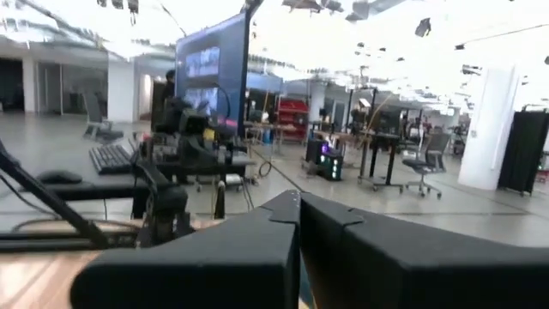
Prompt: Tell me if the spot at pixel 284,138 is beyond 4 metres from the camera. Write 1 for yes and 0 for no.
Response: 1

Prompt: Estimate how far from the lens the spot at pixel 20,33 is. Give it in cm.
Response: 468.1

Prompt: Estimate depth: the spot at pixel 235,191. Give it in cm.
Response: 383.1

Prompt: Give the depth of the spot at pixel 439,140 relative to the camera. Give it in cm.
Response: 477.9

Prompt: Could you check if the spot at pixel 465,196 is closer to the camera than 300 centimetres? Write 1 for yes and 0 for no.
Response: 0

